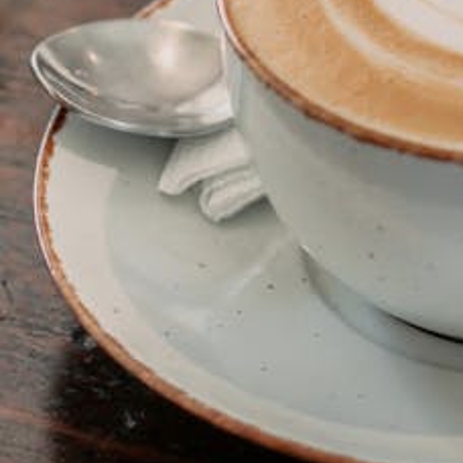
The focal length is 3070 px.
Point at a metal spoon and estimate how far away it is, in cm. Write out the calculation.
Pixel: (137, 76)
Edge pixels: (31, 57), (226, 92)
Span in the image = √((226 - 31)² + (92 - 57)²) = 198 px
Physical span ≈ 3.5 cm
Distance from the camera = focal length · physical span / span in the image = 3070 · 3.5 / 198 = 54.3 cm
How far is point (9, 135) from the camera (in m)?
0.562
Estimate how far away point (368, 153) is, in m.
0.460
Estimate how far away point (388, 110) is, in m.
0.466
